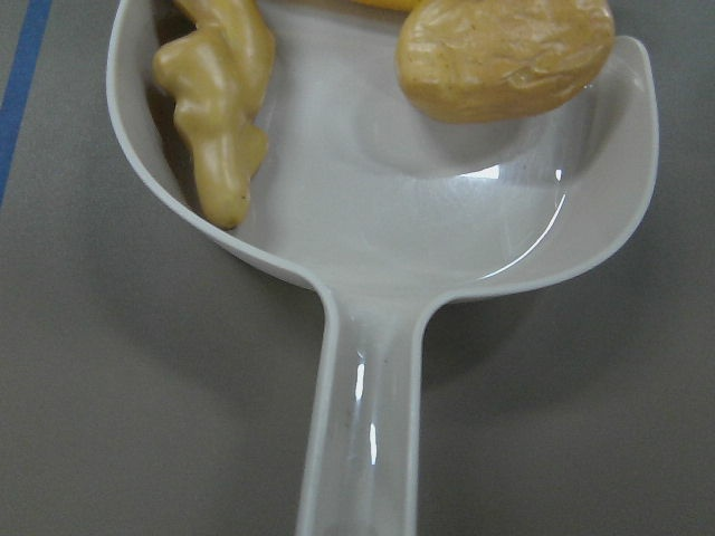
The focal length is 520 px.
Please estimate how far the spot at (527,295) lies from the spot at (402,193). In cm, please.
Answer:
7.4 cm
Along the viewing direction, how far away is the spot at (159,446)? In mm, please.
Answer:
208 mm
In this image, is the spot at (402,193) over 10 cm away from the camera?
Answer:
yep
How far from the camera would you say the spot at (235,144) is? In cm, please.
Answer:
20.9 cm
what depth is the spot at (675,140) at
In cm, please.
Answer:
26.8 cm
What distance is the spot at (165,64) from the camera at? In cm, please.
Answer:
20.3 cm
